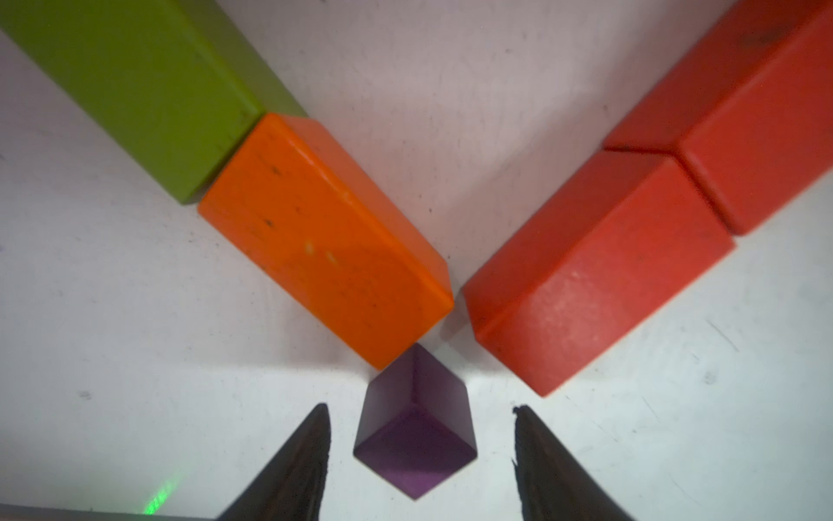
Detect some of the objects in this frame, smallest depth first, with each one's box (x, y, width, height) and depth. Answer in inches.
green block: [0, 0, 306, 202], 2.3 in
orange block: [199, 114, 254, 255], 2.6 in
red block: [463, 151, 271, 245], 2.7 in
purple block: [354, 344, 123, 155], 3.4 in

